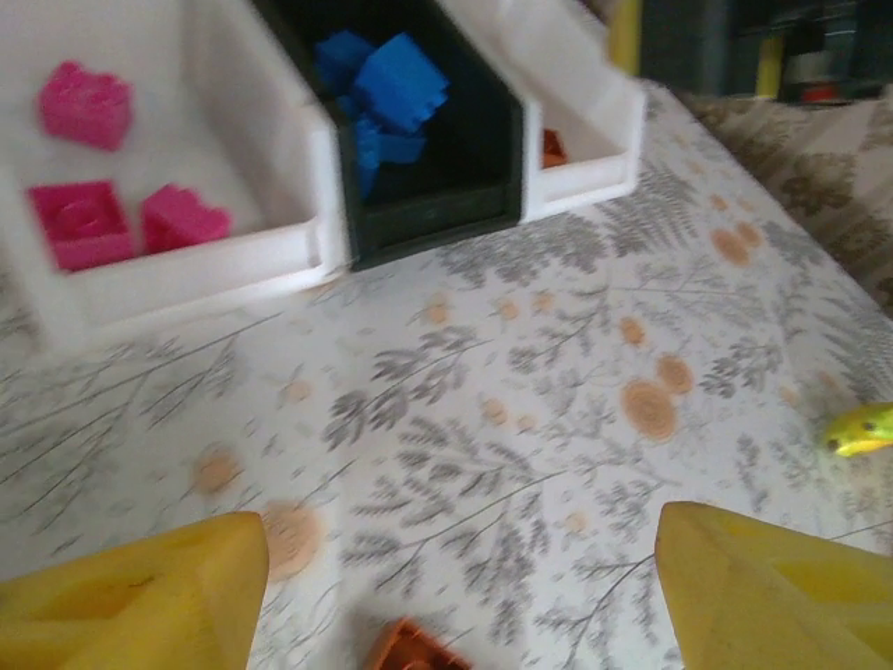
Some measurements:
Left or right: which lateral move takes the gripper away from the magenta brick at (85, 105)?
Answer:
right
To get the white tray at (230, 126) over to the magenta brick at (85, 105), would it have to go right or left in the image?
Answer:
left
do the fingertips overshoot the magenta brick at (85, 105) when the gripper goes 38 cm forward? (yes/no)
Answer:
yes
If the gripper has to get closer to the magenta brick at (85, 105), which way should it move vertically in the image, down or up?
Answer:
up
